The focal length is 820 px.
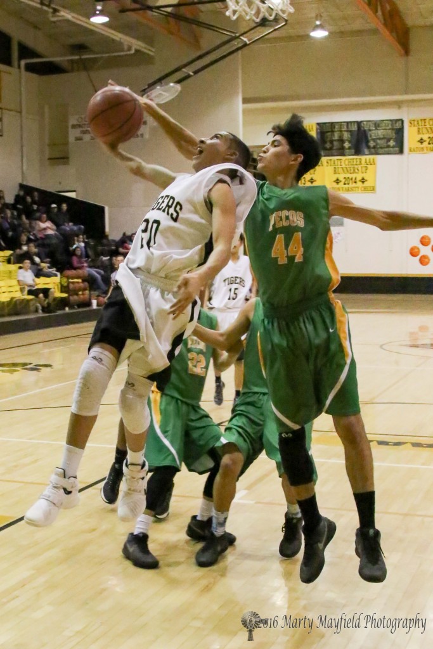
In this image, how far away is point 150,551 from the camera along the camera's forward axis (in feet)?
12.9

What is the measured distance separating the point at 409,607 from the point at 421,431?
3.33 m

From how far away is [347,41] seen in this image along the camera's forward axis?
2103 centimetres

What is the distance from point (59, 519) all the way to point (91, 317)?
469 inches

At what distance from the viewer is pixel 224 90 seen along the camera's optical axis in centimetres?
2025

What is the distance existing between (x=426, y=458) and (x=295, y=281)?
277cm

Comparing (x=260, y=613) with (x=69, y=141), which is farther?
(x=69, y=141)

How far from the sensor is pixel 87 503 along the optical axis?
466cm

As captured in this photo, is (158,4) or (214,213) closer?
(214,213)

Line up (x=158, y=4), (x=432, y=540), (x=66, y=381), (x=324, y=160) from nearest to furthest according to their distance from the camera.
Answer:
(x=432, y=540) → (x=66, y=381) → (x=158, y=4) → (x=324, y=160)

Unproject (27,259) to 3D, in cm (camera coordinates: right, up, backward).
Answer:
(-363, 125, -1581)

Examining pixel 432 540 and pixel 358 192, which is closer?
pixel 432 540

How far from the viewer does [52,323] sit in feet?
48.3

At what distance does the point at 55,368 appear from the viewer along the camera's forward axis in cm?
983

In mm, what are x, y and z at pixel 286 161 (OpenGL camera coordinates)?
(291, 681, -3430)

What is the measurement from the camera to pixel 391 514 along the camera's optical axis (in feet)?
14.5

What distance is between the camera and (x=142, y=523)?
12.7 feet

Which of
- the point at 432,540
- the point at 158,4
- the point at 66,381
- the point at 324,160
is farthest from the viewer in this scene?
the point at 324,160

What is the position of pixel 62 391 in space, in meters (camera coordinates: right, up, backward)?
(-1.56, -0.68, -8.32)

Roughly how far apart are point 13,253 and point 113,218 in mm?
6256

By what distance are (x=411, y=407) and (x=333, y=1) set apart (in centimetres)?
1316

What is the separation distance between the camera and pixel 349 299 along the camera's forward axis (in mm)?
20734

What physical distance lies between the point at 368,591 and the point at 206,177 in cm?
186
